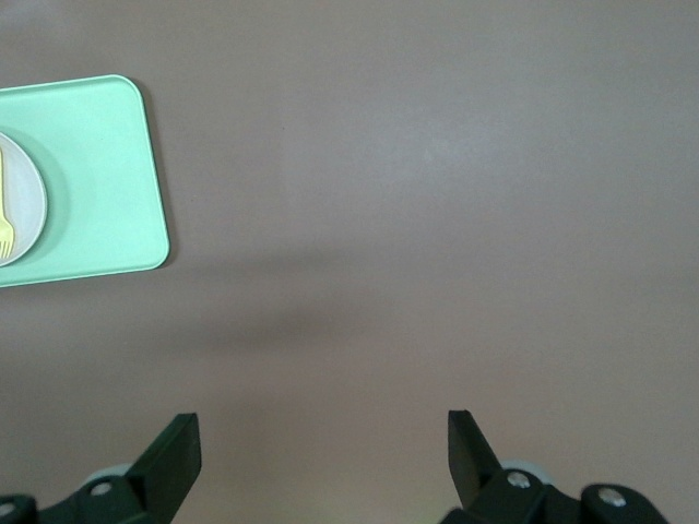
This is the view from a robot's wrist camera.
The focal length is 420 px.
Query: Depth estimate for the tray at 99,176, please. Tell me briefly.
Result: From the lens, the tray at 99,176 is about 58.6 cm away.
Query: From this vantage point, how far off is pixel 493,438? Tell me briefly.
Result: From the viewpoint of this photo, pixel 493,438 is 63.6 cm away.
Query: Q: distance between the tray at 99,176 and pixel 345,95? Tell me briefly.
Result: The 3D distance between the tray at 99,176 and pixel 345,95 comes to 36.0 cm.
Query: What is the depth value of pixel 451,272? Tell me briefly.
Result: Relative to the camera, pixel 451,272 sits at a depth of 59.8 cm.
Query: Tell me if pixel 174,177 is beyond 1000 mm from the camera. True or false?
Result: false
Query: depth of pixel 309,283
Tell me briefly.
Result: Relative to the camera, pixel 309,283 sits at a depth of 60.6 cm.
